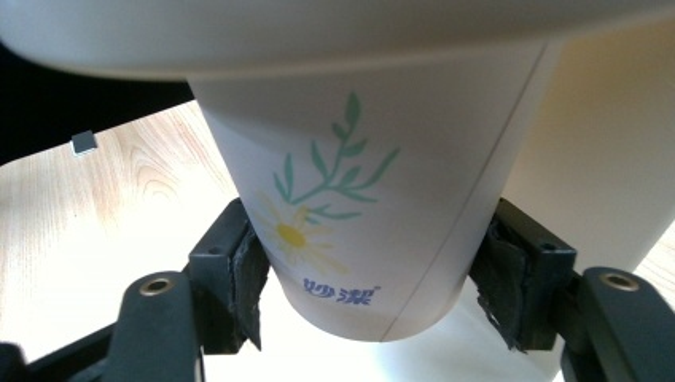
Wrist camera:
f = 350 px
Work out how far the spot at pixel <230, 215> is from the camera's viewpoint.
85 mm
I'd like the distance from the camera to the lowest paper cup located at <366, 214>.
57 mm
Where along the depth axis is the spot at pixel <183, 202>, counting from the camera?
281 mm
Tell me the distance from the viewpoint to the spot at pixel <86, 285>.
223 mm
